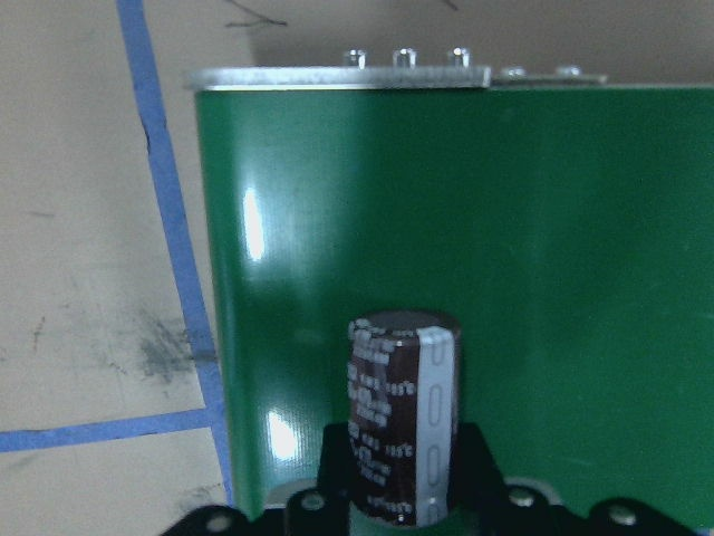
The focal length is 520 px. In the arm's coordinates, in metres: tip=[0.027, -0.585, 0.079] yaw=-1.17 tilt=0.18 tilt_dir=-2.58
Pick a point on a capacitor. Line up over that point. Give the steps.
Capacitor: at (402, 419)
Where the gripper would land: (399, 455)
Error right in the picture ≈ -0.003 m
Error up in the picture ≈ 0.027 m
Picture right, in the arm's axes = (cos(yaw), sin(yaw)) = (cos(-1.17), sin(-1.17)) = (0.390, -0.921)
Picture up, in the arm's axes = (-sin(yaw), cos(yaw)) = (0.921, 0.390)
Move = error right · picture right + error up · picture up = -0.003 · (0.390, -0.921) + 0.027 · (0.921, 0.390) = (0.024, 0.013) m
Goal = tip + move = (0.027, -0.585) + (0.024, 0.013) = (0.051, -0.572) m
Length of the move = √(0.024² + 0.013²) = 0.027 m
Already lined up (within 0.02 m)? 0.027 ≥ 0.02, so no
